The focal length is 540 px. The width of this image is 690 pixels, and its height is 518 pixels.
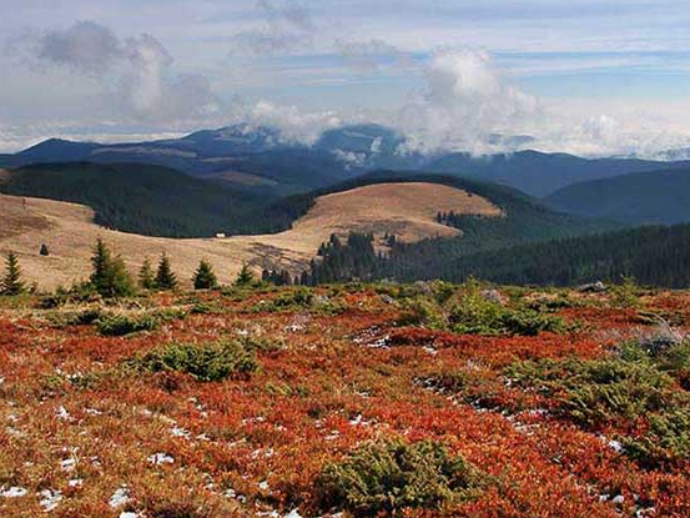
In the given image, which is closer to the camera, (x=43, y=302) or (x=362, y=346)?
(x=362, y=346)

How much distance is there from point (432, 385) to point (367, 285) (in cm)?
2989

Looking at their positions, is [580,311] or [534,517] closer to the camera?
[534,517]

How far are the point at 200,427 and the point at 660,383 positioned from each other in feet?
37.4

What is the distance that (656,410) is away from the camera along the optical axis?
497 inches

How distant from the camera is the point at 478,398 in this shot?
48.3 feet

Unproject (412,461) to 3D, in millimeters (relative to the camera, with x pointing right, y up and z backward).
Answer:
(1187, -3530, -9622)

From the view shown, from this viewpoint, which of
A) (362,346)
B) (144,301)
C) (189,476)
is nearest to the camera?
(189,476)

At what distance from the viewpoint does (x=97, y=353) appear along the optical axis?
19578 mm

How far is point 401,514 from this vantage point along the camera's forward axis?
849 centimetres

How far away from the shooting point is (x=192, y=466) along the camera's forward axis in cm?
1034

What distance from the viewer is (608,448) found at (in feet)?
35.2

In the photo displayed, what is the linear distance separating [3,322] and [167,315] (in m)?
7.50

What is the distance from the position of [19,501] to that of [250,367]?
340 inches

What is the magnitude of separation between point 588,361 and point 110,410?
13.1 meters

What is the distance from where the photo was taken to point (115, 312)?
2932 cm

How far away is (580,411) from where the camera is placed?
12.6m

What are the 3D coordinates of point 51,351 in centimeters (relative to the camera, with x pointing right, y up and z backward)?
(-1070, -337, -2036)

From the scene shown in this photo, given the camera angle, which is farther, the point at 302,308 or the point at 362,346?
the point at 302,308

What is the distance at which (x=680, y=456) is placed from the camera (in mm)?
9992

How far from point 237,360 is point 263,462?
7.06 m

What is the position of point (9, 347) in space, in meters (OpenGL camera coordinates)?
(-12.39, -3.27, -20.63)

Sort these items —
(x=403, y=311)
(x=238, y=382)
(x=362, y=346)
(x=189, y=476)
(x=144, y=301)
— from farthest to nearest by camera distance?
1. (x=144, y=301)
2. (x=403, y=311)
3. (x=362, y=346)
4. (x=238, y=382)
5. (x=189, y=476)
